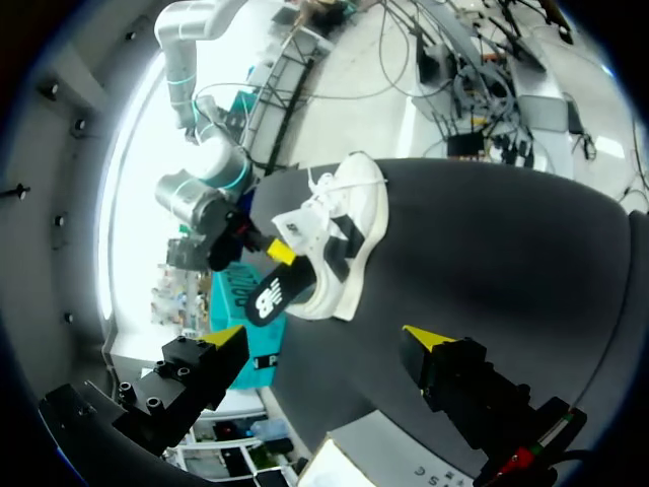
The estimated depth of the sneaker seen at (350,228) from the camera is thirty-two centimetres.
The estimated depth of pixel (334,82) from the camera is two hundred eleven centimetres.
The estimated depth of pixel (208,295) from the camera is two hundred fifty-five centimetres.
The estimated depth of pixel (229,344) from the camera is eight centimetres.
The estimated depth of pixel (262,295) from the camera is thirty-three centimetres.
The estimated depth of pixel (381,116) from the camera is one hundred forty-one centimetres.
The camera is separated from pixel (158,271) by two hundred fifty-three centimetres.
